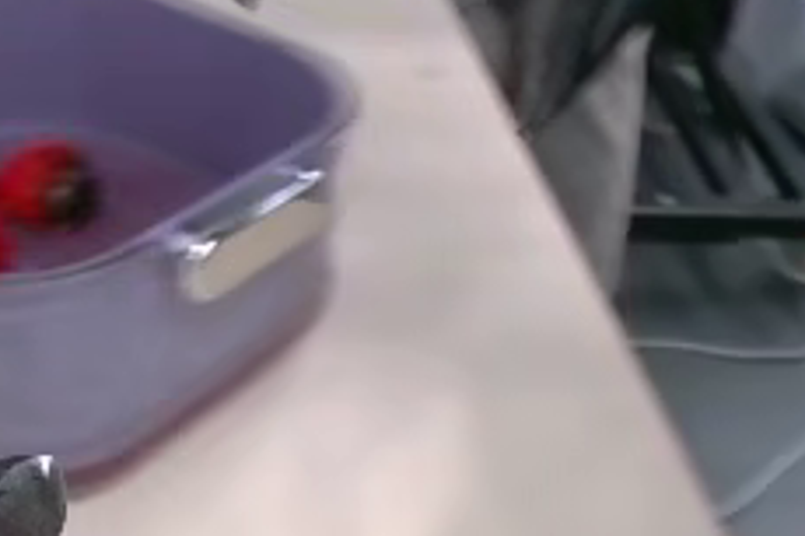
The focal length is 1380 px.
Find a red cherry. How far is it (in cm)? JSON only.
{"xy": [47, 187], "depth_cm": 41.3}
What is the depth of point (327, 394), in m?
0.389
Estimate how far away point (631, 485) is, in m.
0.372
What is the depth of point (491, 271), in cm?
44.6
